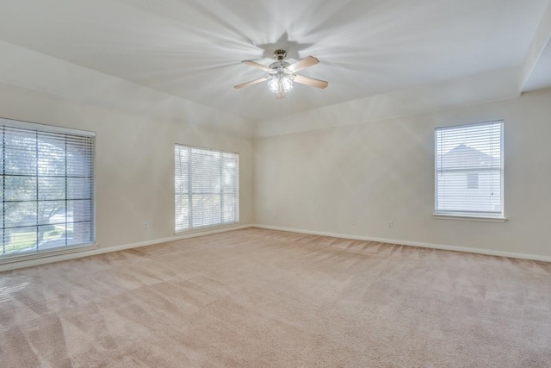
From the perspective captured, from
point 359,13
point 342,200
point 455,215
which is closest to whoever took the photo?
point 359,13

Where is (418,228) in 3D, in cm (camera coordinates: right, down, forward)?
(263, 82, 480)

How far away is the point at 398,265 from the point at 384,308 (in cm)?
147

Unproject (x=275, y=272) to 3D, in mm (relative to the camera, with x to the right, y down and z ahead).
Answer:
(6, 1150, 3400)

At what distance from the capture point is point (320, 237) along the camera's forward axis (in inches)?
225

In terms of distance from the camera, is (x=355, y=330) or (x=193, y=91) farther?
(x=193, y=91)

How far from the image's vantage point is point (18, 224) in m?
3.57

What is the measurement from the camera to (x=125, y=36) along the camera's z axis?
9.67 ft

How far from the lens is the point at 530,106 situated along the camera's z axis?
3.94 m

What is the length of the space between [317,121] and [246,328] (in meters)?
4.78

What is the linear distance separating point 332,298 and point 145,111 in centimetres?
444

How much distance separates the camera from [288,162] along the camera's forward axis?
21.5 feet

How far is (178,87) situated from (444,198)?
5020 millimetres

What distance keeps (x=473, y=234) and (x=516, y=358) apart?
3.11 metres

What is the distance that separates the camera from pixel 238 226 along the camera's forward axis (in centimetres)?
686

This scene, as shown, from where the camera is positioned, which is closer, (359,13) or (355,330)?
(355,330)

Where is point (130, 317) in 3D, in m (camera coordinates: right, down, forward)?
(-1.24, 1.14, 2.24)

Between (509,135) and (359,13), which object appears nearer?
(359,13)

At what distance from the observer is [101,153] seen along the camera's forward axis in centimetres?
434

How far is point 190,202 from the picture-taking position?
5734 millimetres

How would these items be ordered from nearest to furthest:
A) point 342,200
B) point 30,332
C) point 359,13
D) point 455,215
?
point 30,332 < point 359,13 < point 455,215 < point 342,200

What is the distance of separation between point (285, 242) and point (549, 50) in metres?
4.45

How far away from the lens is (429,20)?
2682 millimetres
